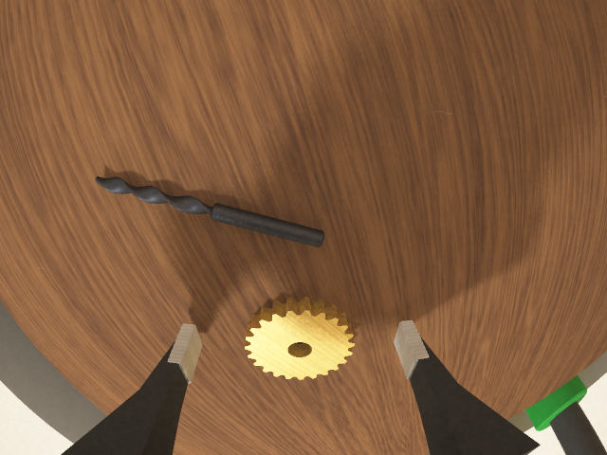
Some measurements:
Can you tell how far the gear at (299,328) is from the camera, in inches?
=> Somewhere near 3.9 inches.
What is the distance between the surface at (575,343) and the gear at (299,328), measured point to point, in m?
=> Just about 0.250 metres.
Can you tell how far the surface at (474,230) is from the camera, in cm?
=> Maybe 9.3 centimetres.
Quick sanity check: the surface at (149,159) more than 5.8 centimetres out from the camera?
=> yes
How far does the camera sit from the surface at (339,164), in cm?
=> Its depth is about 8.1 centimetres.
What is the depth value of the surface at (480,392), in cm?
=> I'd say 15.1 centimetres.
